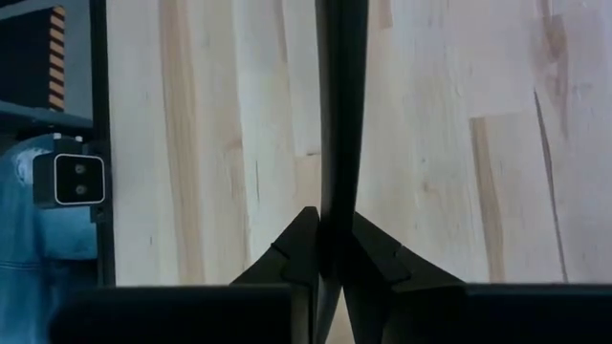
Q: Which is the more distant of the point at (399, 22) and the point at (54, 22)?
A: The point at (54, 22)
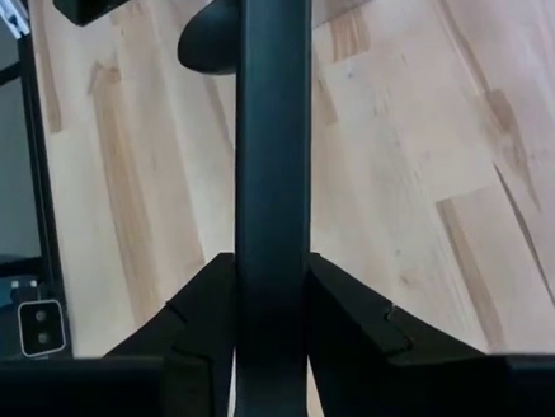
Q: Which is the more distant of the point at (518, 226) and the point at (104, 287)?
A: The point at (104, 287)
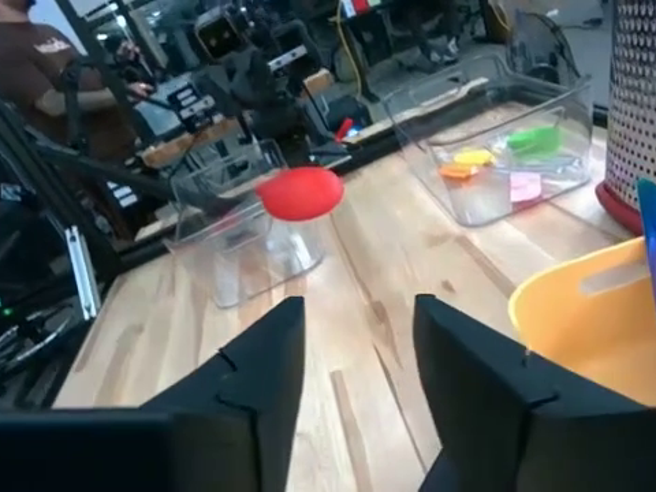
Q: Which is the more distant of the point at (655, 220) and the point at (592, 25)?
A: The point at (592, 25)
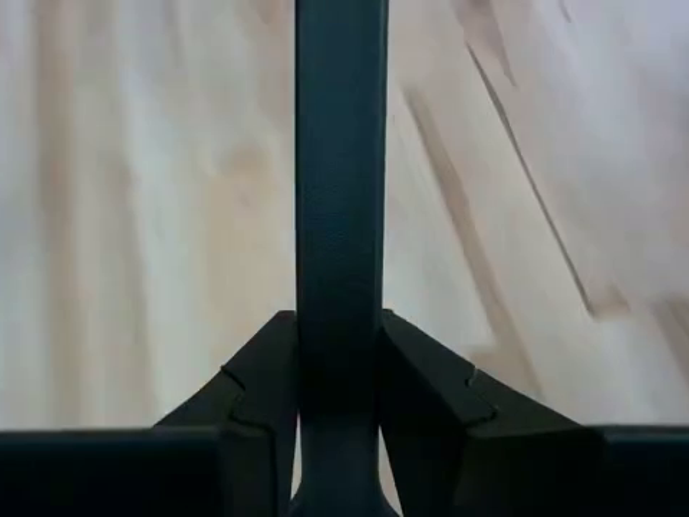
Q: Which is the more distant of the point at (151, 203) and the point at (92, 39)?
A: The point at (92, 39)
